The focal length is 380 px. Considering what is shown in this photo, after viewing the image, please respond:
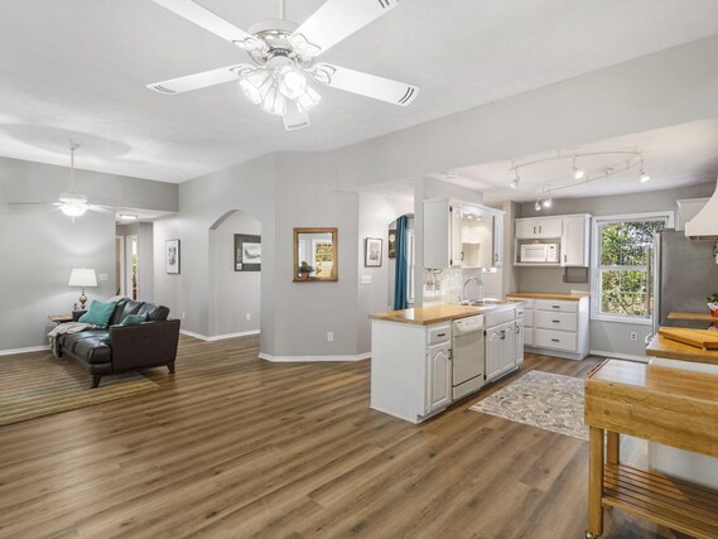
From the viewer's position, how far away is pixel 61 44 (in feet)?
9.42

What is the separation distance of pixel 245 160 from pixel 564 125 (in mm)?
4508

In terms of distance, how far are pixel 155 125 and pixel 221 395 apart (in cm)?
313

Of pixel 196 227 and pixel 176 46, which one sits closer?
pixel 176 46

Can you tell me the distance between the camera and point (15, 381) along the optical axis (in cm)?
454

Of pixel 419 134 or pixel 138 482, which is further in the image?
pixel 419 134

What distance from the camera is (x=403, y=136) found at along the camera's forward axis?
14.8 ft

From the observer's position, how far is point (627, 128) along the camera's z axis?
2.92 meters

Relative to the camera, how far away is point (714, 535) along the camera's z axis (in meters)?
1.56

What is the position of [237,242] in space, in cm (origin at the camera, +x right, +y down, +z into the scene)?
(-225, -49, 723)

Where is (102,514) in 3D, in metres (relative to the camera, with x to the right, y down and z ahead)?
(-1.41, 1.36, 2.18)

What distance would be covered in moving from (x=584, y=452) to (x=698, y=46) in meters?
3.02

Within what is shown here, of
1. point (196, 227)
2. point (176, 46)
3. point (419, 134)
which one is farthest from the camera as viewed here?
point (196, 227)

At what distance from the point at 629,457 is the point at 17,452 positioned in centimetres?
451

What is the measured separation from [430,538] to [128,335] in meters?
3.93

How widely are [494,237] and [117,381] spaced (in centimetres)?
491

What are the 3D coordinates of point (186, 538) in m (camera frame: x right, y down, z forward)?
(-0.87, 1.35, 1.96)

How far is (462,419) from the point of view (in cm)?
338

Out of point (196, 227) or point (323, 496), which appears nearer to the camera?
point (323, 496)

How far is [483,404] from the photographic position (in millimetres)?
3724

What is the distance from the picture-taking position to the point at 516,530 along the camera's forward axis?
6.47 feet

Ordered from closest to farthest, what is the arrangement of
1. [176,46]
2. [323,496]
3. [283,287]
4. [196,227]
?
[323,496] < [176,46] < [283,287] < [196,227]

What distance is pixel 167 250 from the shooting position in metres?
7.98
